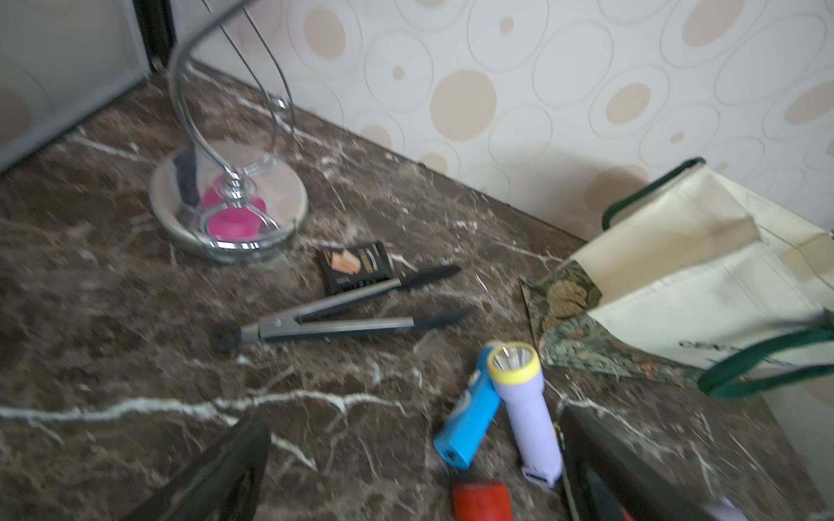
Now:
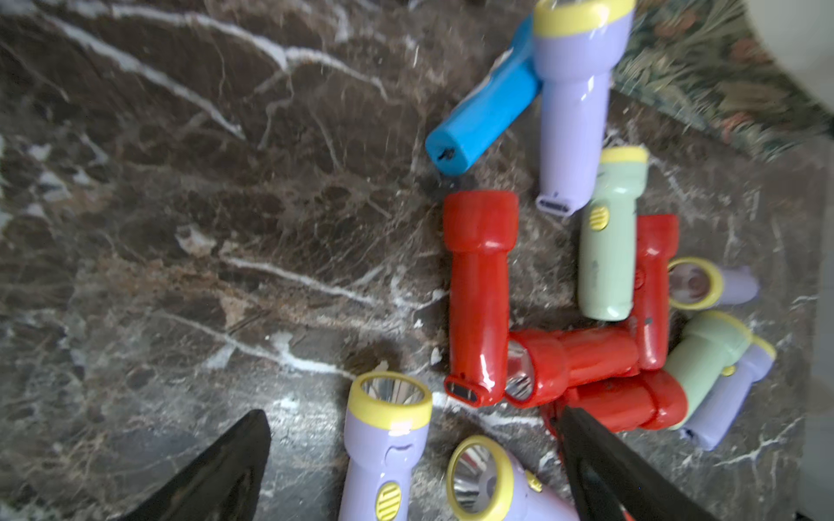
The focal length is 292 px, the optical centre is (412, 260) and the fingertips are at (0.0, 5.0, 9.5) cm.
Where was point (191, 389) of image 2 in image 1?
out of view
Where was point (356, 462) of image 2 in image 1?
out of view
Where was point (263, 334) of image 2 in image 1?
out of view
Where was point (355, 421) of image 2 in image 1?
out of view
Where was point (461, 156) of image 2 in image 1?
[461, 459]
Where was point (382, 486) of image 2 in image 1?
out of view
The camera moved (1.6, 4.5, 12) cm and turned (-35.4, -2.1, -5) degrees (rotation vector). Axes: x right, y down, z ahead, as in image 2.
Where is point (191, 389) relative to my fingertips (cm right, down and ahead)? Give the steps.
Same point in image 1: out of view, so can't triangulate
Depth by eye: about 14.4 cm
Right of the camera: about -10.9 cm
Down from the camera: about 6.0 cm
Offset = (right, down, depth) - fingertips = (-10.9, 6.0, 14.4) - (0.0, 5.0, 9.5) = (-10.9, 1.0, 4.9) cm
If I closed now, would that point be between the fingertips? no
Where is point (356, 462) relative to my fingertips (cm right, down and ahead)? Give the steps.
Same point in image 1: out of view, so can't triangulate
Depth by eye: about 14.6 cm
Right of the camera: about -2.8 cm
Down from the camera: about 9.4 cm
Offset = (right, down, depth) - fingertips = (-2.8, 9.4, 14.6) - (0.0, 5.0, 9.5) = (-2.8, 4.4, 5.1) cm
If I closed now, would that point be between the fingertips? no
